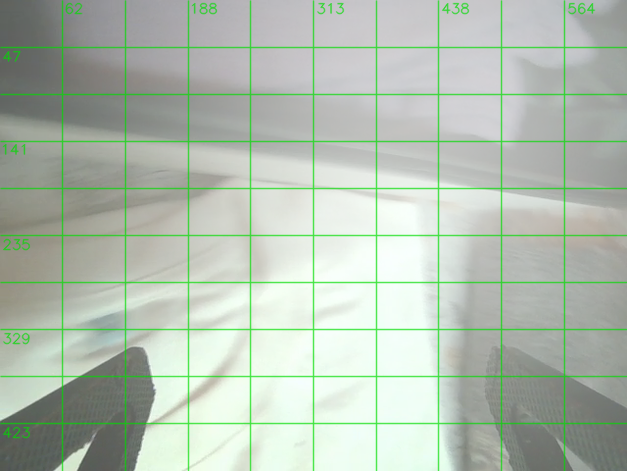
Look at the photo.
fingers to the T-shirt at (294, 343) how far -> 11.5 centimetres
